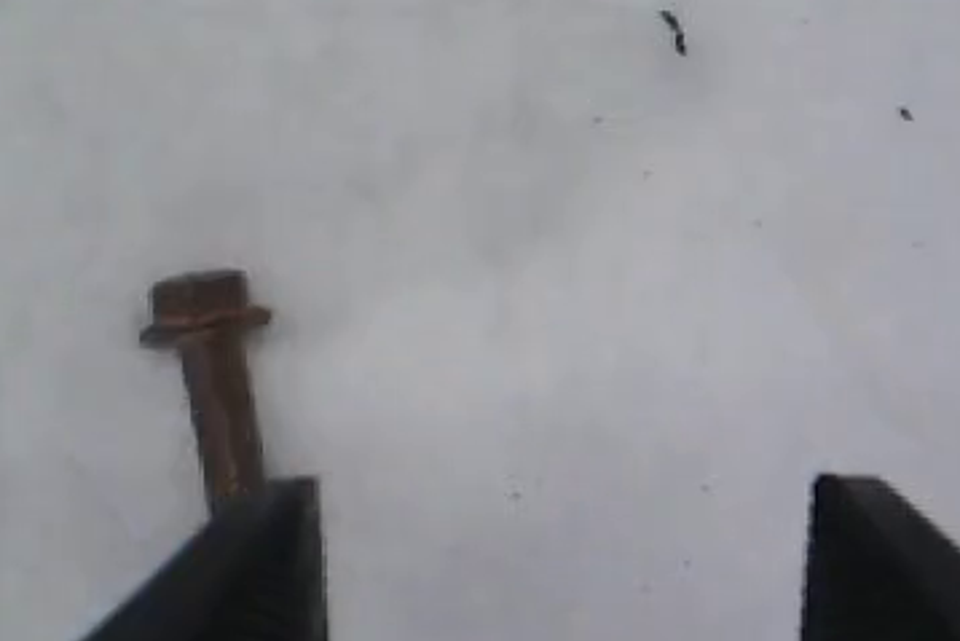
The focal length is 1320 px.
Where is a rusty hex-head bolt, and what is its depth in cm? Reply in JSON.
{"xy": [205, 315], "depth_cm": 21.6}
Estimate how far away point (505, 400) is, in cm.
24.6
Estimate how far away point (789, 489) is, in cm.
27.0
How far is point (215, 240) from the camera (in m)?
0.227
